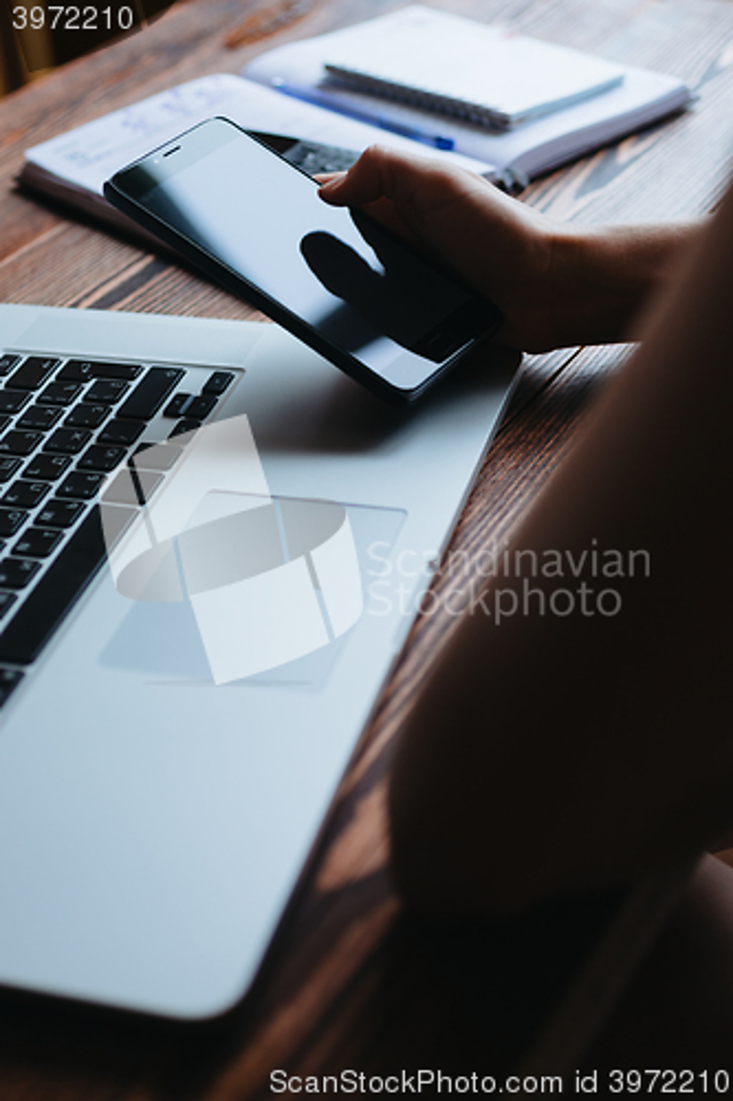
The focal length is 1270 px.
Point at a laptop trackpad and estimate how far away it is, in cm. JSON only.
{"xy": [258, 593], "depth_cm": 39.0}
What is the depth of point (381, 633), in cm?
38.2
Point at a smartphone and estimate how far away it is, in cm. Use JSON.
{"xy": [307, 260], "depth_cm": 48.3}
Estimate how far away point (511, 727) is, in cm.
29.6
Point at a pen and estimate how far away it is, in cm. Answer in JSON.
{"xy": [366, 115], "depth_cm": 67.3}
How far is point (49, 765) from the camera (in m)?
0.358
